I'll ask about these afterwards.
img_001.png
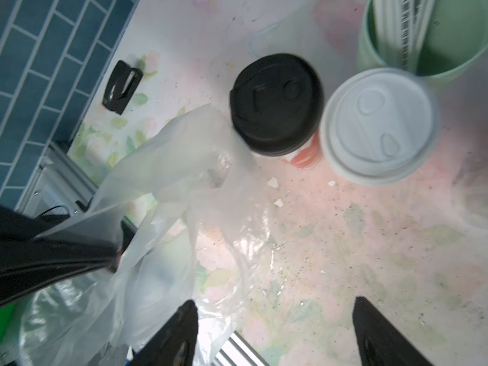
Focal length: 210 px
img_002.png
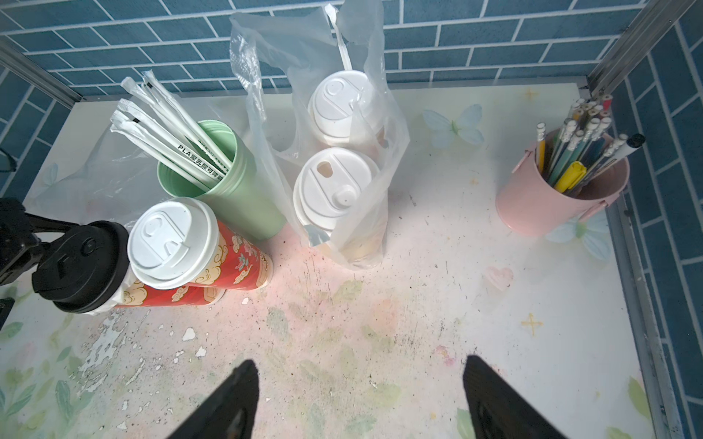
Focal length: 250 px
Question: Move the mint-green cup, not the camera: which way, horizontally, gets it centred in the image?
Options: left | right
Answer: right

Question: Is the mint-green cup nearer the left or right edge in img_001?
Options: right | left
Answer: right

